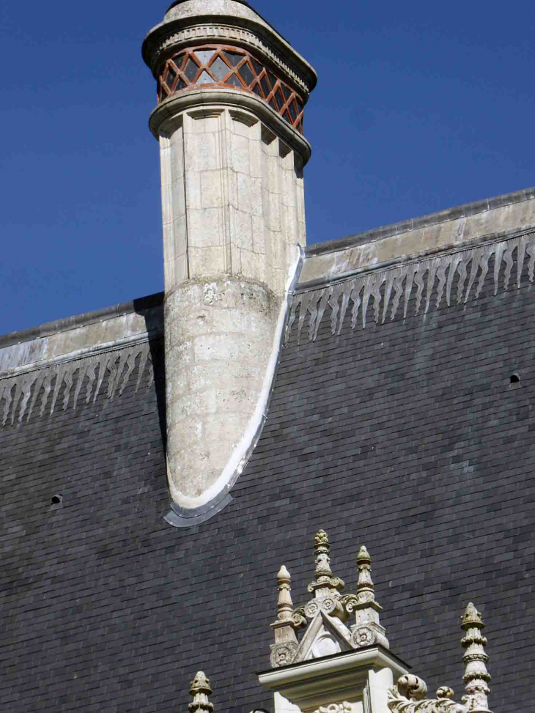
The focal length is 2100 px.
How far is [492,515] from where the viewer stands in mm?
24812

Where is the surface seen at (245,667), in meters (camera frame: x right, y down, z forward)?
(-0.26, 3.68, 24.78)

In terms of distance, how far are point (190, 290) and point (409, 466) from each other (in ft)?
15.3

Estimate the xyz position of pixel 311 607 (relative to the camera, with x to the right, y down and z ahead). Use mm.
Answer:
(452, 2558, 21422)

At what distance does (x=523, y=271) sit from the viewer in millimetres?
27750

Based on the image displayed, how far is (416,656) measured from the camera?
77.2 ft

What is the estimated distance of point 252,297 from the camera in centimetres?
2902

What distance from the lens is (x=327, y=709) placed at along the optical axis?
2088 cm

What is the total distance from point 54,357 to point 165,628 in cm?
655

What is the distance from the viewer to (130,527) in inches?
1091

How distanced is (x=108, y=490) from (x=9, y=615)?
2193 millimetres

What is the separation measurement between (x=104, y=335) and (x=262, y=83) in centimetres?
439

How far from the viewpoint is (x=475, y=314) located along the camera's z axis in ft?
90.4

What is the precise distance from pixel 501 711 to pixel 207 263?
931 cm

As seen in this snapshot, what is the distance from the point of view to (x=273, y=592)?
83.6 feet

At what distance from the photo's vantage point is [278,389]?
28484 mm

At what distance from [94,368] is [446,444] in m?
6.68

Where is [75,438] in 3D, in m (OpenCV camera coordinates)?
(-2.73, 1.16, 29.78)
